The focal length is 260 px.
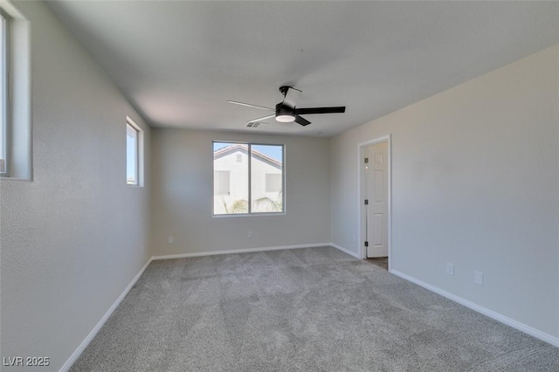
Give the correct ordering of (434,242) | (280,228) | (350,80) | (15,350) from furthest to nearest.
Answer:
1. (280,228)
2. (434,242)
3. (350,80)
4. (15,350)

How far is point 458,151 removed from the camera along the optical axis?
2846 millimetres

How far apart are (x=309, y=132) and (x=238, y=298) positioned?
334 centimetres

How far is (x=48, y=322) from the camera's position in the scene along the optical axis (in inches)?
61.6

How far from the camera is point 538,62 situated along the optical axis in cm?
215

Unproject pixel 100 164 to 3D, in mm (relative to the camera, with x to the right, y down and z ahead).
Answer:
(-1641, -196, 2344)

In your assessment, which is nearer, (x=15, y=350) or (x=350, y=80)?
(x=15, y=350)

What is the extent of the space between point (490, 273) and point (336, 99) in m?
2.48

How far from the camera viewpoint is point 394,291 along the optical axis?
10.5ft

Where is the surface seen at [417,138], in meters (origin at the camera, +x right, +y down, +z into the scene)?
(1.82, -0.63, 3.39)

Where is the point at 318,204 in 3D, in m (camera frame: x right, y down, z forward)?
(0.86, 0.41, 5.65)

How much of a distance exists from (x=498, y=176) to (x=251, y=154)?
3919 mm

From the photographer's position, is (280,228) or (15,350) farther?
(280,228)

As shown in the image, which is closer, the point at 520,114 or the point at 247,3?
the point at 247,3

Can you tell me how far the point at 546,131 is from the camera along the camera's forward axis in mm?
2111

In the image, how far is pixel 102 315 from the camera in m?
2.38

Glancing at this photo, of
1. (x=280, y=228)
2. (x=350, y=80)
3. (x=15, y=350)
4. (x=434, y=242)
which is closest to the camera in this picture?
(x=15, y=350)

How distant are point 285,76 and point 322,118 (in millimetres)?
1602

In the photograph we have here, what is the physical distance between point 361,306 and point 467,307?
111cm

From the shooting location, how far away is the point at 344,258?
4.69 meters

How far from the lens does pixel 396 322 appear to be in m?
2.43

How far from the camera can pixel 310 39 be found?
6.32 feet

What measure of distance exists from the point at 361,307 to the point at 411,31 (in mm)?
2578
